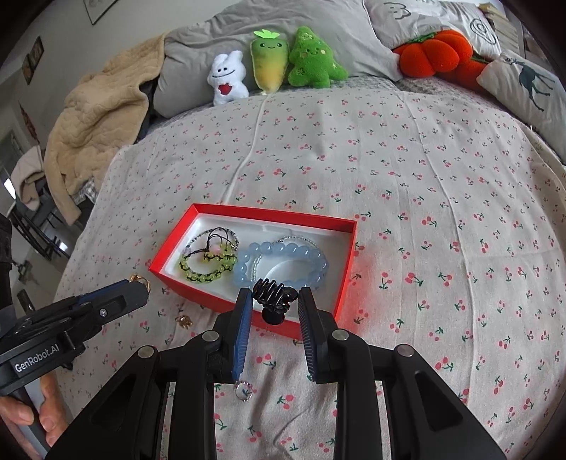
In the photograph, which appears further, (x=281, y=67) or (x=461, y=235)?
(x=281, y=67)

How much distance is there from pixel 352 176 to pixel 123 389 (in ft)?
0.952

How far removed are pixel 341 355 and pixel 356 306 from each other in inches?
4.66

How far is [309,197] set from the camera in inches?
10.38

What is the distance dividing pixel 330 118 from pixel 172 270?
34.1 cm

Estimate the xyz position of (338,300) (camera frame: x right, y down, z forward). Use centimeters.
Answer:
(3.9, 3.9, 13.2)

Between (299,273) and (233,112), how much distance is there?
1.347 feet

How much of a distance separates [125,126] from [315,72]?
757mm

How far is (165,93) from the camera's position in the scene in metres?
0.629

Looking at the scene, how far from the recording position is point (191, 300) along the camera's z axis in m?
0.221

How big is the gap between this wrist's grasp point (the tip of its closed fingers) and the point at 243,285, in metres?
0.055

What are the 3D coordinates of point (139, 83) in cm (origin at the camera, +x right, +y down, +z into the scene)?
(-53.6, -60.6, 54.9)

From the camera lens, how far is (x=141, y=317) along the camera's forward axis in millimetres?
221

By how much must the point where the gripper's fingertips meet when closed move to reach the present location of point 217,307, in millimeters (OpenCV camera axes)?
(-55, 25, 57)

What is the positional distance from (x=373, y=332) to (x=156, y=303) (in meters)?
0.235

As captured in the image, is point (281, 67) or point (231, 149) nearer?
point (231, 149)

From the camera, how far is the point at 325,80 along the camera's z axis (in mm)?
472

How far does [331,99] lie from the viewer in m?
0.351

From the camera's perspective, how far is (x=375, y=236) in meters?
0.214

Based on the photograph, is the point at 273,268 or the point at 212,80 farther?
the point at 212,80

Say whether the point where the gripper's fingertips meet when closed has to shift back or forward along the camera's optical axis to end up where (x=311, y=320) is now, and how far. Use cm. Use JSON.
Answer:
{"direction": "back", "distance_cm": 3.9}

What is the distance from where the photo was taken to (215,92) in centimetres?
54.4

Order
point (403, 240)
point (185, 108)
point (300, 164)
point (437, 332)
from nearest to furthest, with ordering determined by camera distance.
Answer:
1. point (437, 332)
2. point (403, 240)
3. point (300, 164)
4. point (185, 108)

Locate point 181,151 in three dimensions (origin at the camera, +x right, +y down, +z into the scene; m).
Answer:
(-0.218, -0.200, 0.432)

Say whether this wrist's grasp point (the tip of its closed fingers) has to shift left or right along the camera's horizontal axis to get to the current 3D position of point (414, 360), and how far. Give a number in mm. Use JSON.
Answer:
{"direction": "right", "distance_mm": 49}

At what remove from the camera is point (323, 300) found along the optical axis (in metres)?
0.156

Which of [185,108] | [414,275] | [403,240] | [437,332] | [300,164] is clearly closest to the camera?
[437,332]
